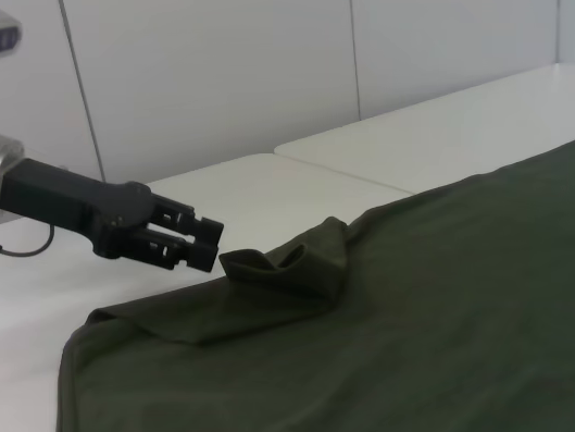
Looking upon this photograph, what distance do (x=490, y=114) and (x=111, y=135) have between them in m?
0.499

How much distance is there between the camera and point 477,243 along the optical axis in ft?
1.720

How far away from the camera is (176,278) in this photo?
1.762 feet

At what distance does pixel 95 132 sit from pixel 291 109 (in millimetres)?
275

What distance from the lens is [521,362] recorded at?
382mm

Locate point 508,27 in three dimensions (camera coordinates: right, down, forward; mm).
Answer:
(355, -303, 1073)

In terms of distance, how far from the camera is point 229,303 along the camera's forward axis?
18.76 inches

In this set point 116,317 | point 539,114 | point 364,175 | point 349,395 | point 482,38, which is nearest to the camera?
point 349,395

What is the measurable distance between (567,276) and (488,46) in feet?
2.273

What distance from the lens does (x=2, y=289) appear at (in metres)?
0.557

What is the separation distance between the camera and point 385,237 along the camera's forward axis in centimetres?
55.3

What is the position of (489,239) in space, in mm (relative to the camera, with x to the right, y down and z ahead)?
(161, 19, 528)

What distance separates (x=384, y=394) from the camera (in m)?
0.367

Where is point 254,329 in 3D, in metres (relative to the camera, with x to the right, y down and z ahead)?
(-0.022, 0.076, 0.444)

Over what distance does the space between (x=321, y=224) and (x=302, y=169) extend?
21.2 centimetres

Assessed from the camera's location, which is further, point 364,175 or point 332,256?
point 364,175

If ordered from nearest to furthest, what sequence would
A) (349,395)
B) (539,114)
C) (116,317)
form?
(349,395) < (116,317) < (539,114)

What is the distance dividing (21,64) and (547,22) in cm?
83.0

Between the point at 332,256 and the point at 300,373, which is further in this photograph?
the point at 332,256

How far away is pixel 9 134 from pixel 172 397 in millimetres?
495

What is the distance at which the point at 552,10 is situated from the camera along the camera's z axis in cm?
110.6

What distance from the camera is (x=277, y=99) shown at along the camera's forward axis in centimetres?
91.2

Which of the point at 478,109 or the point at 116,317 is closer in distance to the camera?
the point at 116,317
